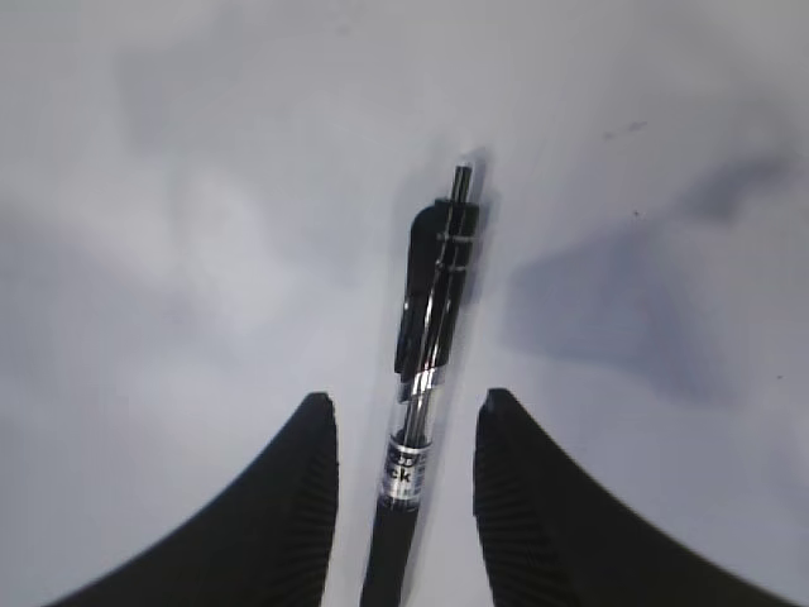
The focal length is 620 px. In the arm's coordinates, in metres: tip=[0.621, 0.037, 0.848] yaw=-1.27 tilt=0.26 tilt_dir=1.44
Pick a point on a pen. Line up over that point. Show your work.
Pen: at (443, 230)
Going straight down, the gripper lands at: (434, 334)
Gap right in the image ~ 0.002 m
Gap up in the image ~ 0.027 m
Image right, in the arm's axes = (cos(yaw), sin(yaw)) = (cos(-1.27), sin(-1.27)) = (0.296, -0.955)
Image up, in the arm's axes = (-sin(yaw), cos(yaw)) = (0.955, 0.296)
Move = gap right * image right + gap up * image up = 0.002 * (0.296, -0.955) + 0.027 * (0.955, 0.296) = (0.026, 0.006) m
Target = tip + move = (0.621, 0.037) + (0.026, 0.006) = (0.647, 0.043) m
Distance to move = sqrt(0.026**2 + 0.006**2) = 0.027 m
Already lined up (within 0.02 m)? 0.027 >= 0.02, so no
